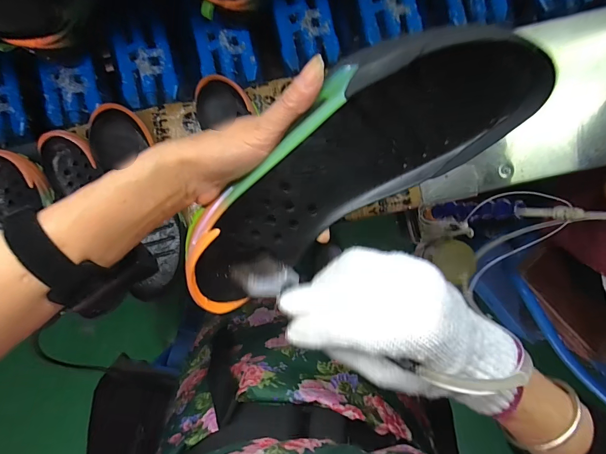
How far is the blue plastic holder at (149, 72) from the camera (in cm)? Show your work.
Endpoints: (135, 27), (152, 106)
Real size ≈ 13.9 cm
Size in pixels = √((152 - 135)² + (106 - 27)²) = 81 px
Focal length ≈ 340 px
Depth = focal length × real size / size in pixels = 340 × 13.9 / 81 = 58.3 cm
